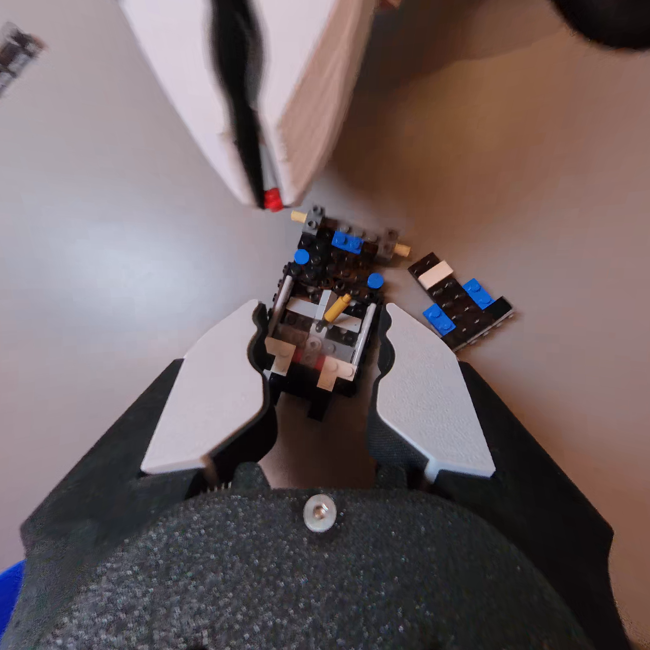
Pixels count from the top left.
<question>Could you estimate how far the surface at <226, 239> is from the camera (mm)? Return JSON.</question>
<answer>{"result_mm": 154}</answer>
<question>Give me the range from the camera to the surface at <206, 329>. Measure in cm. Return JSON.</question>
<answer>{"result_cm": 15.1}</answer>
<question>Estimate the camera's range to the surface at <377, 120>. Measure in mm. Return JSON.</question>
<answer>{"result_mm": 157}</answer>
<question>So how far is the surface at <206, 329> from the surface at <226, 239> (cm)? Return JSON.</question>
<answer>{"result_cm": 5.2}</answer>
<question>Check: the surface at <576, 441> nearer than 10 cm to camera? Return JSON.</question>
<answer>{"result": false}</answer>
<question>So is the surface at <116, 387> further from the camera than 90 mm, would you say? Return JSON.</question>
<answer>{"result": true}</answer>
